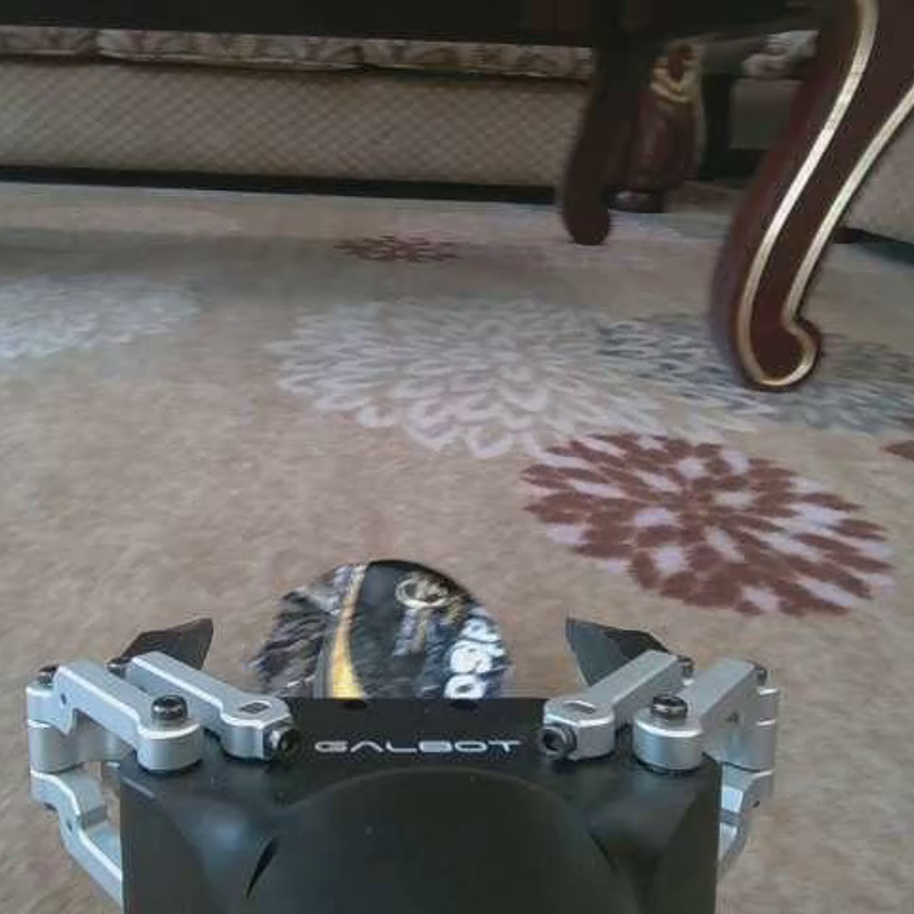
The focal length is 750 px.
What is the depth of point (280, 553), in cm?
40.7
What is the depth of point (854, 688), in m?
0.326
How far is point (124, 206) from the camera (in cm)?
148.5
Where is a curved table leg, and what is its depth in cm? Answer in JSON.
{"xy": [623, 67], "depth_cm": 114.3}
